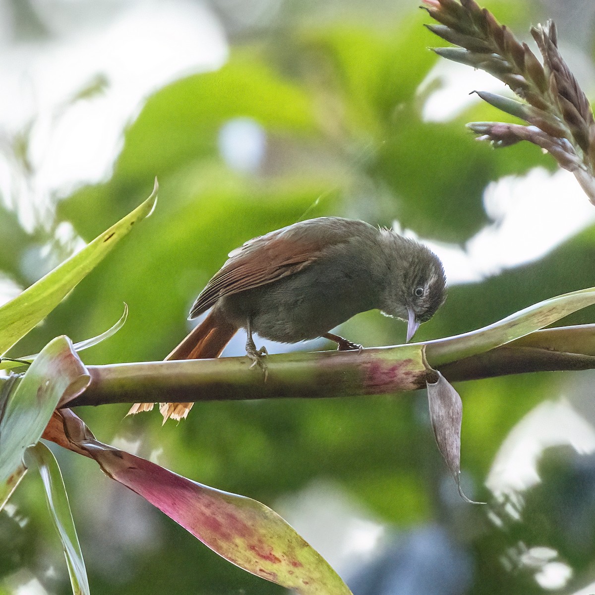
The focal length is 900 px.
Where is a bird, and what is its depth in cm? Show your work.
Pixel: (309, 288)
Opposite edges: (128, 411), (435, 255)
Size in pixels = √((435 − 128)² + (411 − 255)²) = 344 px
Physical size ≈ 13.8 cm
Distance = focal length × physical size / size in pixels = 900 × 13.8 / 344 = 36.1 cm
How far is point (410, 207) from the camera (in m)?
0.40
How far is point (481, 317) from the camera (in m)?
0.38
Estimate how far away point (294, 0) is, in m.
0.40
